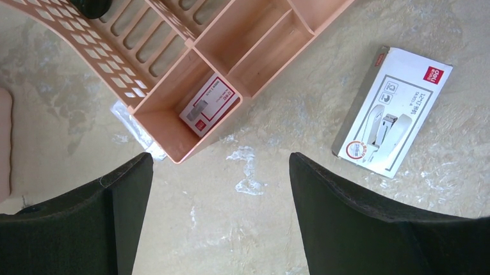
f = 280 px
- proximity winner the peach file holder at column 158, row 109 vs the white stapler box at column 392, row 112: white stapler box
- longest side of the white stapler box at column 392, row 112 (mm): 108
- the peach file holder at column 158, row 109 / the table at column 254, row 227 distance (mm): 176
